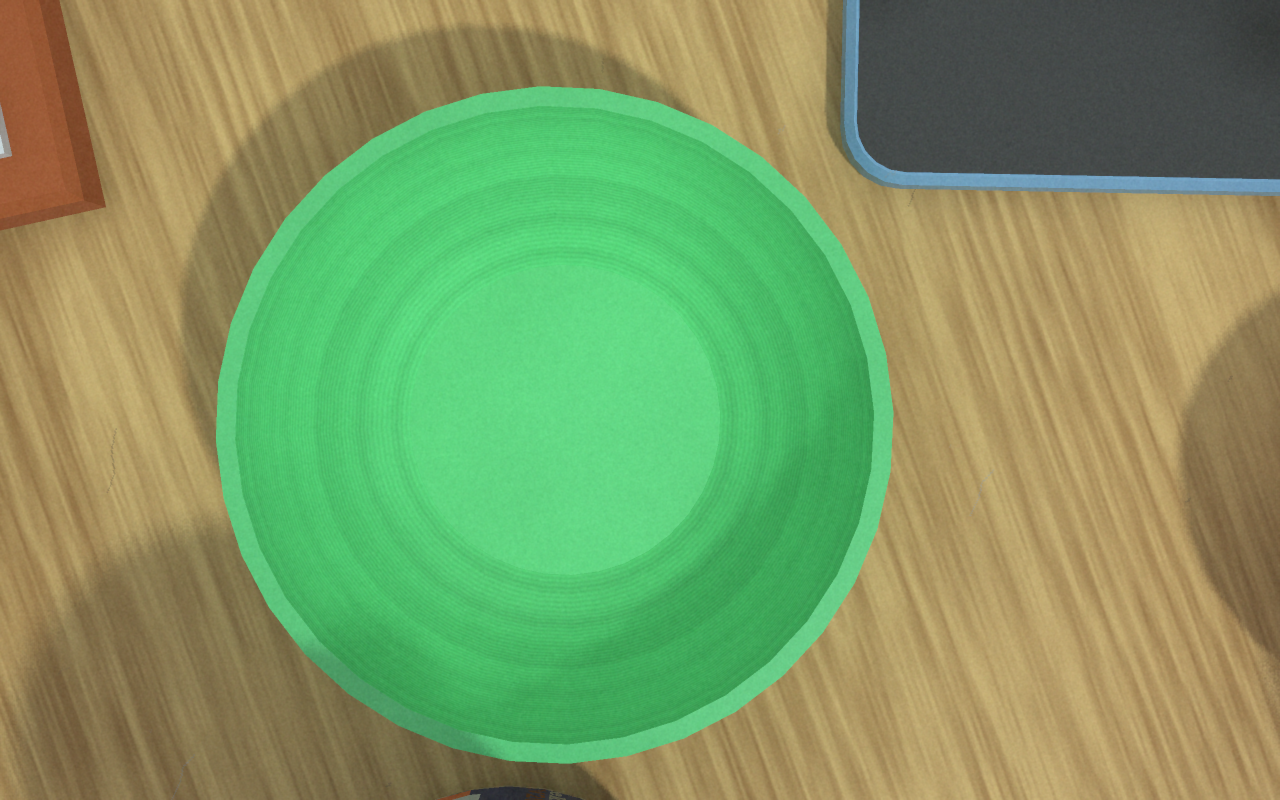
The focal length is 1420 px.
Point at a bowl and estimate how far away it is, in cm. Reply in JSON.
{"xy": [554, 424], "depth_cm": 25.1}
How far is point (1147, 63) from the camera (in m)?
0.25
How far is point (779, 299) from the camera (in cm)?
23.7
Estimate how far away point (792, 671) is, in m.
0.26
